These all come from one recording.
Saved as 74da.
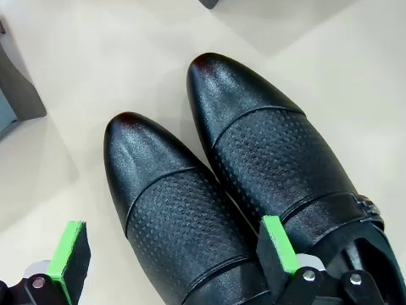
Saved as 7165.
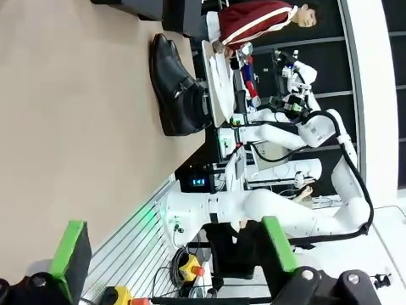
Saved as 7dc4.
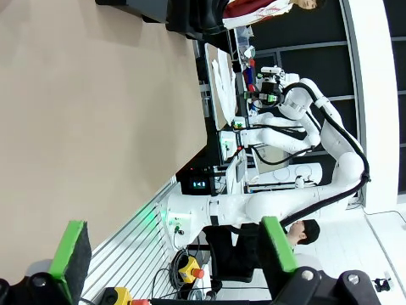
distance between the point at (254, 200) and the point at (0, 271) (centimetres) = 84.5
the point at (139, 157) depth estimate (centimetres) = 62.9
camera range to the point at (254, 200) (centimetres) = 101.2
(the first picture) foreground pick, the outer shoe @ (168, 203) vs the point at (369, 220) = point at (369, 220)
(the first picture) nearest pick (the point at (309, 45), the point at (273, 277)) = point at (273, 277)
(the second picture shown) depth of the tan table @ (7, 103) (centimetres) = 30.0
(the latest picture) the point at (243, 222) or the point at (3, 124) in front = point at (3, 124)
